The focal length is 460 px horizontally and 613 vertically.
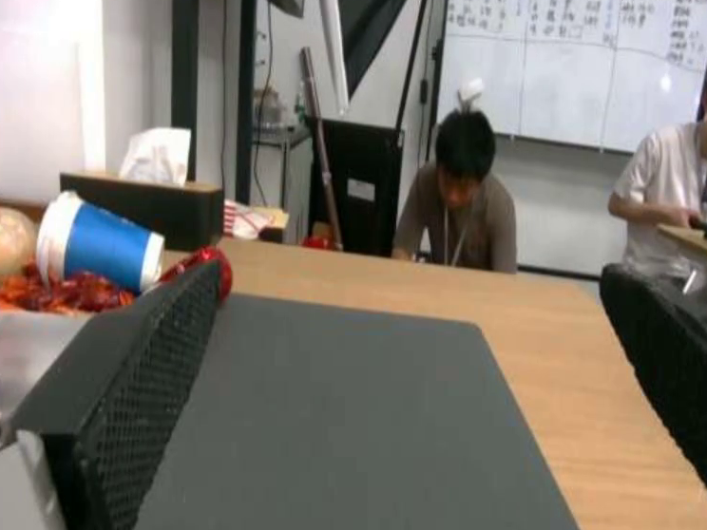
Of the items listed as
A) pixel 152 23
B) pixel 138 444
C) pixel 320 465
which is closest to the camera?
pixel 138 444

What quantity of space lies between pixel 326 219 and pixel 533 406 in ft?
8.298

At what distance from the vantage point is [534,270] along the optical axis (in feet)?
9.633

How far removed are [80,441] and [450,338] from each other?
0.524m

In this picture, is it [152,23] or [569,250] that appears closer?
[152,23]

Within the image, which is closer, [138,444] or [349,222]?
[138,444]

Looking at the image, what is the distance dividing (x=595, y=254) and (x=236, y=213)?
8.208 ft

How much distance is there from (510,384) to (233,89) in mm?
1328

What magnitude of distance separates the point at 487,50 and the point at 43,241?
2.318 m

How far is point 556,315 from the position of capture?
0.674 metres

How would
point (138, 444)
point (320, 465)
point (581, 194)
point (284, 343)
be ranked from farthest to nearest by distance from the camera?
point (581, 194), point (284, 343), point (320, 465), point (138, 444)

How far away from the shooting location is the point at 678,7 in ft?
7.597

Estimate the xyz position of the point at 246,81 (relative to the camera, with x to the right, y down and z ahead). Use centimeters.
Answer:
(-31.9, -41.6, 139.7)

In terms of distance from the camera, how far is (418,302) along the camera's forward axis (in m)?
0.660

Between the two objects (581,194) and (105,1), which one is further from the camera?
(581,194)

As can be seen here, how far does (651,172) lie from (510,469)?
176.1 cm

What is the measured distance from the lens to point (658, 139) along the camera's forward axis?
172.3 cm

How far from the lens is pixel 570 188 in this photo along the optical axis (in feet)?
9.430

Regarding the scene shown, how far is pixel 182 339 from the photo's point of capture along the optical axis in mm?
96

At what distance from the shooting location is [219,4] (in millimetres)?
1362

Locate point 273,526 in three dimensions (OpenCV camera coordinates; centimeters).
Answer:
(-5.0, 12.3, 29.3)

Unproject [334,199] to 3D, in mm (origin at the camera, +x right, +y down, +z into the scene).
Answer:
(-108, -302, 2879)

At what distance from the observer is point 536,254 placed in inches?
116.85
